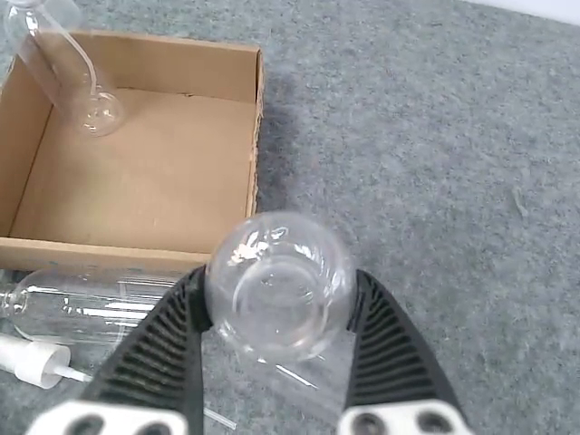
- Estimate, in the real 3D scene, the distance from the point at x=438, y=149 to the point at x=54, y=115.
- Around 32.4 centimetres.
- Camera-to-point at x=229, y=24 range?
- Around 40.0 centimetres.
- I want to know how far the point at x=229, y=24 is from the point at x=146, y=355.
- Around 38.0 centimetres.
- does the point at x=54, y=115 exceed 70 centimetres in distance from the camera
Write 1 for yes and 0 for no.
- 0
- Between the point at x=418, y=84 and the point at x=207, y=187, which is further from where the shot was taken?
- The point at x=418, y=84.
